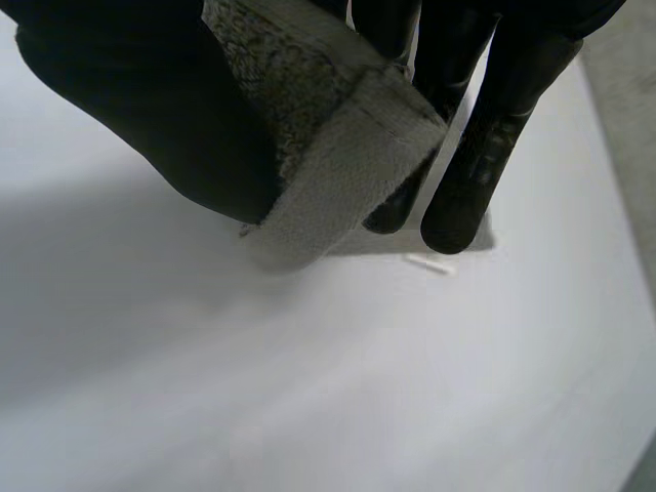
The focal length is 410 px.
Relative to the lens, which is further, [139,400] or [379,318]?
[379,318]

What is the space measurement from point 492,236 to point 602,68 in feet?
1.181

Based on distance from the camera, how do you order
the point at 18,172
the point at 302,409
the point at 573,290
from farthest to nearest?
the point at 573,290
the point at 302,409
the point at 18,172

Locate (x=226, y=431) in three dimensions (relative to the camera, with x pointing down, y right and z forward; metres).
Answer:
(0.138, -0.072, 0.294)

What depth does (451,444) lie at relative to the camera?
15.12 inches

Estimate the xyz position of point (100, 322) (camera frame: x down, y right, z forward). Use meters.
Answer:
(0.053, -0.149, 0.268)

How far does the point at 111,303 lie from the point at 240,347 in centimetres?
9.5

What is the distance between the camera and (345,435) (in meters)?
0.336

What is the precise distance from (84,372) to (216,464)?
0.113 metres

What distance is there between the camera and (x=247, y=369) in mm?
306

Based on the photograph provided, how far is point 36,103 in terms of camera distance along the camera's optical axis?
264mm

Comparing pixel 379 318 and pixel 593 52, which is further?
pixel 593 52

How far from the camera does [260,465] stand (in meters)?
0.303

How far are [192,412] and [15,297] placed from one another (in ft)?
0.448

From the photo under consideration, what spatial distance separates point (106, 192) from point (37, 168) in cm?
4.2

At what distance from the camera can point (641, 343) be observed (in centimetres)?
57.3

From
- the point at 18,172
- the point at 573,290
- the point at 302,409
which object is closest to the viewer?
the point at 18,172

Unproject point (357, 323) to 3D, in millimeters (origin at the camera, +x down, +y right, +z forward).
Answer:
(70, 28, 349)

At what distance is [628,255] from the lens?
0.594 meters

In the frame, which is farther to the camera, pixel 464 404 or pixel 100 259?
pixel 464 404

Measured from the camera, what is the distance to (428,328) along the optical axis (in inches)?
15.09

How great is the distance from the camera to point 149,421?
0.274 meters

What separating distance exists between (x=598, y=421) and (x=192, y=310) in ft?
1.637
